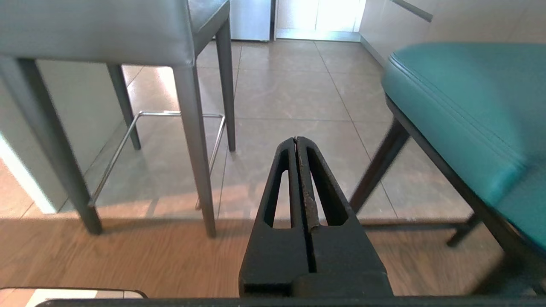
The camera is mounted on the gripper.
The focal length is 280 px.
Please compare the spot at x=216, y=73 and the spot at x=112, y=106 and say which is nearer to the camera. Answer: The spot at x=112, y=106, I think.
Checking: how far is the spot at x=321, y=93 from my camera right now? Answer: The camera is 1632 mm from the spot at x=321, y=93.
How far away from the viewer does the spot at x=47, y=255 sit? Answer: Close to 763 mm.
camera to the spot at x=473, y=158 distance pls Answer: The depth is 272 mm.
The spot at x=331, y=82 or the spot at x=261, y=152: which one is farther away from the camera? Answer: the spot at x=331, y=82
Using depth, how far is the spot at x=216, y=73 from the spot at x=261, y=152? Answer: ~838 mm
